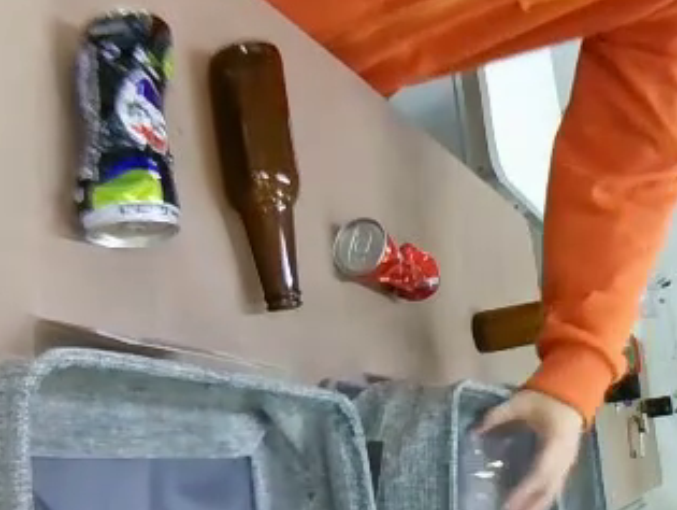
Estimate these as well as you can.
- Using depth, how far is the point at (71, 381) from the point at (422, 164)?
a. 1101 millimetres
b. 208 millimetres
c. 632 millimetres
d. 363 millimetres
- c
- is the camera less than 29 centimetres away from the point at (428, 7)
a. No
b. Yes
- a
